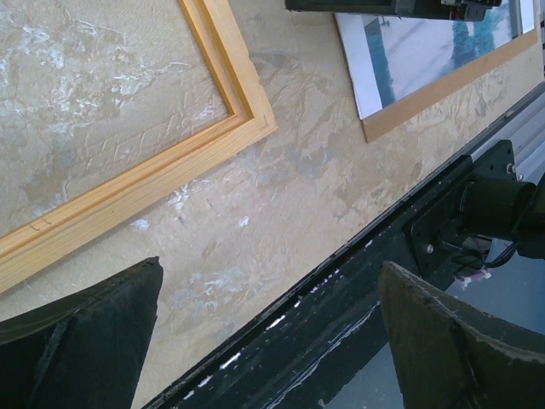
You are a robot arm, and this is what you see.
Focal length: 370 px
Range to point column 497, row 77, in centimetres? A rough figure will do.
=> approx. 40cm
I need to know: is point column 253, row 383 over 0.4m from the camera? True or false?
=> false
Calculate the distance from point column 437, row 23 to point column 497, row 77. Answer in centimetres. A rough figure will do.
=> approx. 13cm
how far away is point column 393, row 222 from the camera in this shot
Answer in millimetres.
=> approx. 350mm
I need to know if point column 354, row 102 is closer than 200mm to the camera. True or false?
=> false
